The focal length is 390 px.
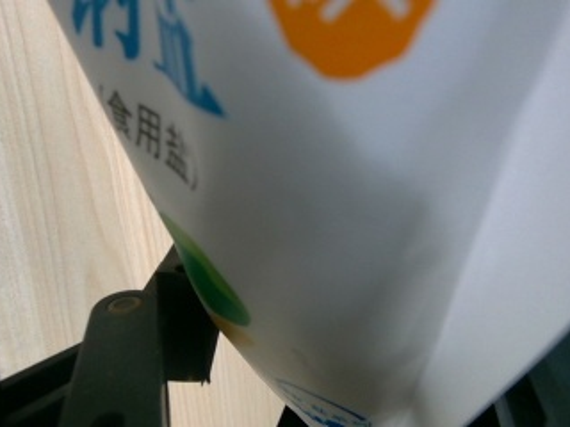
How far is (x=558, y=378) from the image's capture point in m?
0.06

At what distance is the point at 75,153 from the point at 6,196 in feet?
0.14

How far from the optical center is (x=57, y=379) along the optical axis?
6.8 cm

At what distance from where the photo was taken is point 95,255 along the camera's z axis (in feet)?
0.66

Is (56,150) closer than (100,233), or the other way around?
(56,150)

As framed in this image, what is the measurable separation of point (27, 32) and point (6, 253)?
0.319ft

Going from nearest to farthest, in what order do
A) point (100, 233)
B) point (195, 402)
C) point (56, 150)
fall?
point (56, 150), point (100, 233), point (195, 402)

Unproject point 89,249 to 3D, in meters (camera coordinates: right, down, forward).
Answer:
(-0.101, 0.019, 0.198)

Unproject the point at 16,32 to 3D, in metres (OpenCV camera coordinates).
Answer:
(-0.115, -0.078, 0.163)

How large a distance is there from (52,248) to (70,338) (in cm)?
4.5

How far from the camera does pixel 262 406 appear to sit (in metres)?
0.42

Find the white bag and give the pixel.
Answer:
[366,221]

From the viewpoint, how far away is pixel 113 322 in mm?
67

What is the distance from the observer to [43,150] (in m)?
0.17

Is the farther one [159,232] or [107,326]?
[159,232]

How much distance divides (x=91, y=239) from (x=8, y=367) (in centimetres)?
6.8

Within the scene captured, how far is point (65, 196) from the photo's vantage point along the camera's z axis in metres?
0.18

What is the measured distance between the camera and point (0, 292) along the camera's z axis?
153 mm
